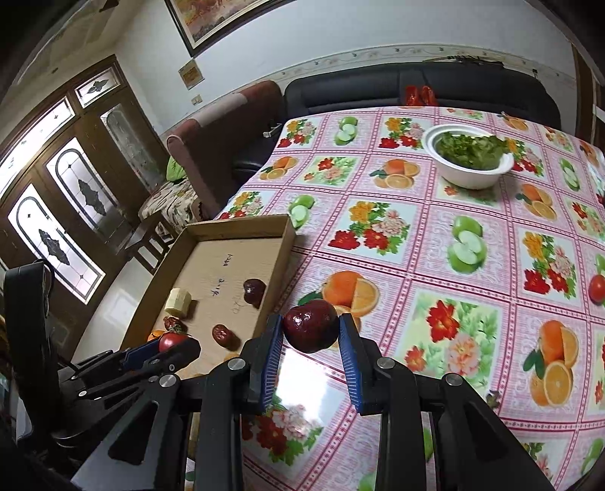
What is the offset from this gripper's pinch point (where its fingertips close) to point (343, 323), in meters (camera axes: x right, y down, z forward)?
(0.015, -0.006, -0.021)

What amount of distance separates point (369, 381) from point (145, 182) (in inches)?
135.69

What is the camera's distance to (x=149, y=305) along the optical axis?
28.8cm

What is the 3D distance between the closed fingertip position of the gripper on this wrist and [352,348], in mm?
47

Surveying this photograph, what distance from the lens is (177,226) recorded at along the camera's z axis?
1.788 metres

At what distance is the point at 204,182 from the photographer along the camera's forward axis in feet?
4.041

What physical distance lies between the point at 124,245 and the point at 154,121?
1.732 metres

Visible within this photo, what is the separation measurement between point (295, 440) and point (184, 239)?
0.344 meters

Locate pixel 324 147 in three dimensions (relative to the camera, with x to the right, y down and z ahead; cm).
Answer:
(3.2, -23.8, 44.8)

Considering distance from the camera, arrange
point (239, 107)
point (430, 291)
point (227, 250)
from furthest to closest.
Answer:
point (239, 107) > point (227, 250) > point (430, 291)

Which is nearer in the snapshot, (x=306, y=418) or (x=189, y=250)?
(x=306, y=418)

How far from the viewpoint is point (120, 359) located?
135 mm

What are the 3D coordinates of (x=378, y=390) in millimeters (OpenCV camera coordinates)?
(23, 43, 65)

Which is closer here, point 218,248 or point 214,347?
point 214,347

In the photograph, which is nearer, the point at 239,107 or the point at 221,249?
the point at 221,249

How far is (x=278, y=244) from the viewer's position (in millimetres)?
320

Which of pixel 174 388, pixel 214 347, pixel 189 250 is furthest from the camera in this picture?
pixel 189 250

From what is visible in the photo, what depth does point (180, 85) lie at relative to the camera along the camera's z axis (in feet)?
5.620

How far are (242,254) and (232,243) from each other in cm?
3.9

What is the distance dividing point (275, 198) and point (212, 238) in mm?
129

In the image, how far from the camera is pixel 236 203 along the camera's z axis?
435 millimetres

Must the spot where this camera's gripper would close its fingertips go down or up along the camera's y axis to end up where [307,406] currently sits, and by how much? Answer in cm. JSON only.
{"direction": "down", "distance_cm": 9.3}

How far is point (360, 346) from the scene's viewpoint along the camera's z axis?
0.086 metres

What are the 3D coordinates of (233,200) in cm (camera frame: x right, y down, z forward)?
(-15.3, -12.2, 44.9)

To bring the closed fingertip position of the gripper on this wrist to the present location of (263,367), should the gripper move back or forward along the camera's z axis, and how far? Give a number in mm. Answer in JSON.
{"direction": "back", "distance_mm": 55}

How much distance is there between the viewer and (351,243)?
28.3cm

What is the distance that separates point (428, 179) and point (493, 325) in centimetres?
24.1
